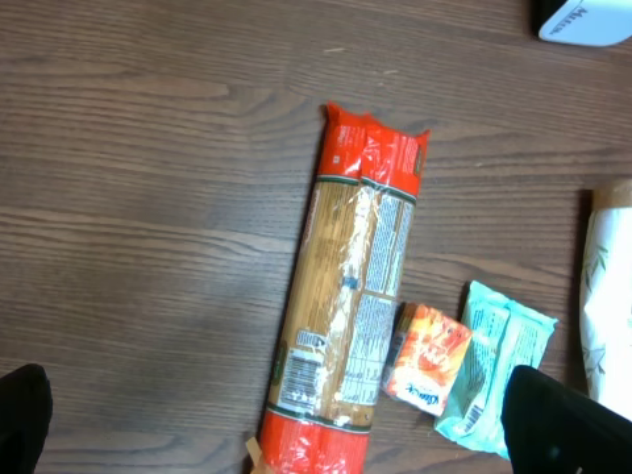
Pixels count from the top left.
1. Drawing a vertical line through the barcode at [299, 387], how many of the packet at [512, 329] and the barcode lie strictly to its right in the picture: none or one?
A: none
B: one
B
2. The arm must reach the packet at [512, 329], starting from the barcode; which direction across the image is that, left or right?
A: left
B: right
B
